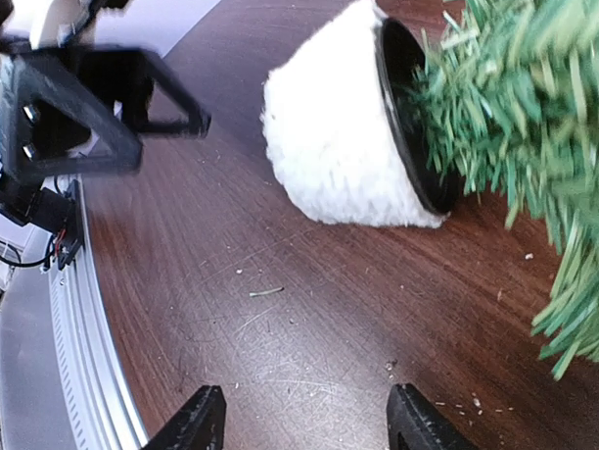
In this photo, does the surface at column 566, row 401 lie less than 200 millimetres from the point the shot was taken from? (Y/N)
Y
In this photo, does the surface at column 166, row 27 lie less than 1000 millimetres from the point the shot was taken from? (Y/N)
Y
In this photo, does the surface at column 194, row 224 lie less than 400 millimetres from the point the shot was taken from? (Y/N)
Y
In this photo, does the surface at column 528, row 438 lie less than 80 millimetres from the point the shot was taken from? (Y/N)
N
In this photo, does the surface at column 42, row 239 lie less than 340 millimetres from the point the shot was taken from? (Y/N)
N
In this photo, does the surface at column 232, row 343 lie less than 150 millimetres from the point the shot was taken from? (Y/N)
N
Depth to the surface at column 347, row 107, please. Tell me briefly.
Roughly 115 millimetres.
